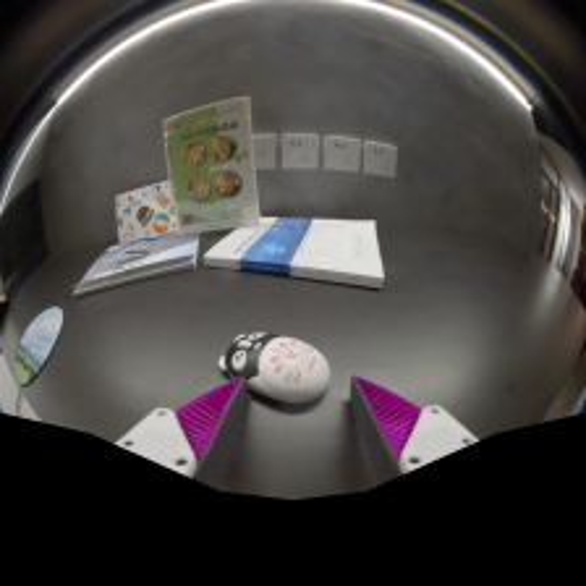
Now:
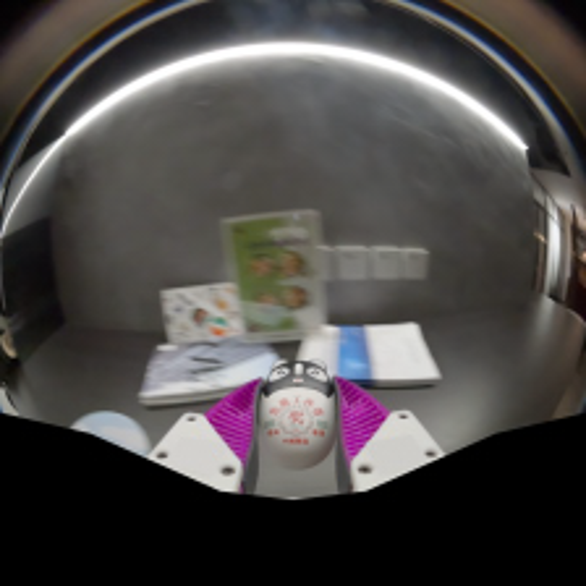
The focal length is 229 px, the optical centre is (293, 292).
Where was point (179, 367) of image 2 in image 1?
[112, 261]
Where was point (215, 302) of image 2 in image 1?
[159, 199]
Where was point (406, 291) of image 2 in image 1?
[369, 190]
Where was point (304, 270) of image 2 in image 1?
[235, 154]
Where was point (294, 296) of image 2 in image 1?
[224, 182]
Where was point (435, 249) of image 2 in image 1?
[406, 149]
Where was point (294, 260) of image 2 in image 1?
[226, 145]
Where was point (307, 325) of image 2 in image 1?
[241, 214]
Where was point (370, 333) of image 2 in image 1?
[311, 224]
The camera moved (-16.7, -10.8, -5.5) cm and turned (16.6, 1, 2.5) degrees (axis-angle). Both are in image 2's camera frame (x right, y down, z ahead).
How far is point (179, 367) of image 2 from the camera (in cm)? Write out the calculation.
Match in image 1: (112, 261)
Lens distortion: too large to triangulate
Depth ≈ 45.1 cm
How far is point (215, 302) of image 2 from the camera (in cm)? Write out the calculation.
Match in image 1: (159, 199)
Lens distortion: too large to triangulate
Depth ≈ 59.4 cm
